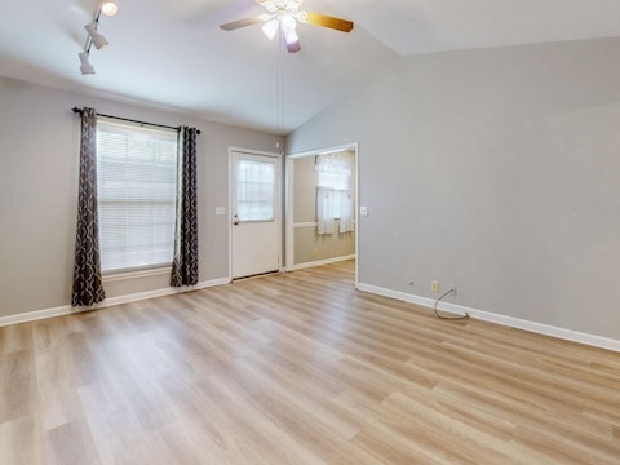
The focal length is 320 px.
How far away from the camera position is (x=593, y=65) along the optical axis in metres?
2.49

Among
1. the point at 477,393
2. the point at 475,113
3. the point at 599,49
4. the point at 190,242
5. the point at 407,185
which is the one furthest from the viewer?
the point at 190,242

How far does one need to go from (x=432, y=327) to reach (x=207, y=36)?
359 cm

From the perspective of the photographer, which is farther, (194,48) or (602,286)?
(194,48)

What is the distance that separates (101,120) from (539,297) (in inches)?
200

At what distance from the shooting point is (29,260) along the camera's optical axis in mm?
3676

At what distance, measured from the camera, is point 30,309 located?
3.70 m

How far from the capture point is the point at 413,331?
9.95 ft

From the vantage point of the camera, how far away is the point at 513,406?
1.82 metres

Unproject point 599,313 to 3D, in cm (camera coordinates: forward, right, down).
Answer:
(252, 246, 68)

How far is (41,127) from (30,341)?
218cm

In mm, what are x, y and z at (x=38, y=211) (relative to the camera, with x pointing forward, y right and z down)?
(3705, -2823, -224)

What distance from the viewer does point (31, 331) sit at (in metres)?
3.38

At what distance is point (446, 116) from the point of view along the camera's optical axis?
11.5 feet

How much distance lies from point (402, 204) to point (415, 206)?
0.63ft

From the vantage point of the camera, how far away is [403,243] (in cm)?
403

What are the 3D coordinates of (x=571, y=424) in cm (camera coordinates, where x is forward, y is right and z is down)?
(164, 143, 104)

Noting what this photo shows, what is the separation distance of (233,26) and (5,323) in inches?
143

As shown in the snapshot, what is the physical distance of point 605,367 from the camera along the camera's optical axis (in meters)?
2.20

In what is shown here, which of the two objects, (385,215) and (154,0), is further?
(385,215)

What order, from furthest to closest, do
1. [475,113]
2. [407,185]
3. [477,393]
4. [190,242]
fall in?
[190,242] > [407,185] > [475,113] > [477,393]

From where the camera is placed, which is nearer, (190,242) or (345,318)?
(345,318)

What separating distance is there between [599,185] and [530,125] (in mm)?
793
